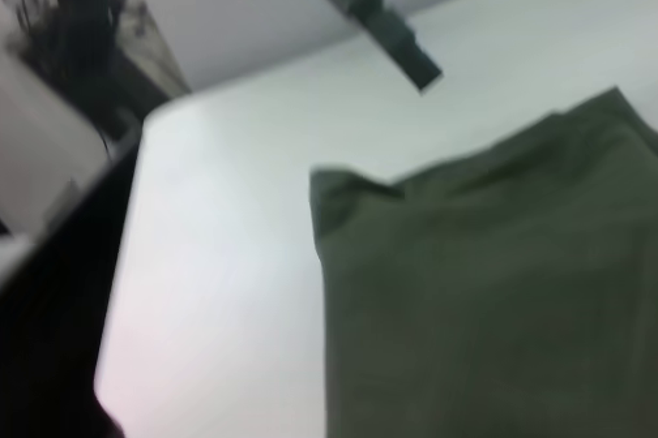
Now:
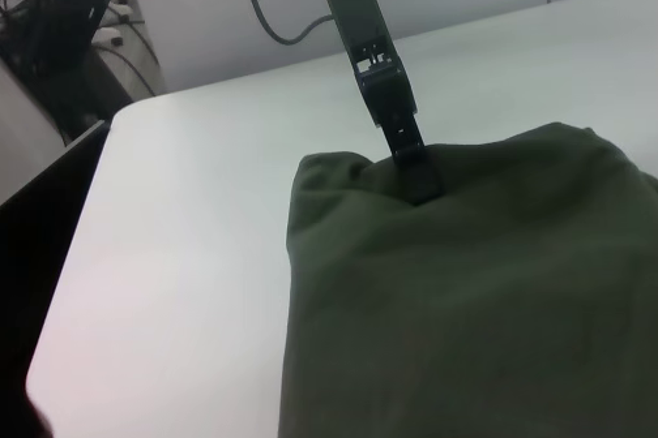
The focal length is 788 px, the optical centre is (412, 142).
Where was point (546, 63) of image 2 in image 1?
[550, 27]
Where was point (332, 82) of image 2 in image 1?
[346, 67]
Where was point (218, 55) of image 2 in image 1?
[235, 54]
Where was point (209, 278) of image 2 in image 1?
[251, 280]
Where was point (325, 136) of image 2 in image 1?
[344, 126]
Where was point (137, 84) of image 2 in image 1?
[164, 76]
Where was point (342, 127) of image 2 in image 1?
[359, 115]
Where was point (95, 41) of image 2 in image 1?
[118, 40]
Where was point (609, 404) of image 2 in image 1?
[623, 369]
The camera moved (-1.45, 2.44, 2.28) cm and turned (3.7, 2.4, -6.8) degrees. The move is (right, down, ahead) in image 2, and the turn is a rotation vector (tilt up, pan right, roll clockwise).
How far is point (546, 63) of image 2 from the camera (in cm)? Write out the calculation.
Same point in image 1: (550, 27)
Lens distortion: small
With the camera's turn undone = (550, 27) rotated by (-3.7, -2.4, 6.8) degrees = (525, 94)
Disparity in y = 94 - 63 = 31 px
Pixels from centre = 94 - 142 = -48 px
Depth = (focal length * move down - pixels from centre * move ahead) / disparity = (788 * 2.44 - (-48) * 2.28) / 31 = (1922.72 - (-109.44)) / 31 = 2032.16 / 31 = 65.6 cm
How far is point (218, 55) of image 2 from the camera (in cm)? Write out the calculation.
Same point in image 1: (235, 54)
Lens distortion: small
With the camera's turn undone = (235, 54) rotated by (-3.7, -2.4, 6.8) degrees = (210, 82)
Disparity in y = 82 - 55 = 27 px
Pixels from centre = 82 - 142 = -60 px
Depth = (focal length * move down - pixels from centre * move ahead) / disparity = (788 * 2.44 - (-60) * 2.28) / 27 = (1922.72 - (-136.8)) / 27 = 2059.52 / 27 = 76.3 cm
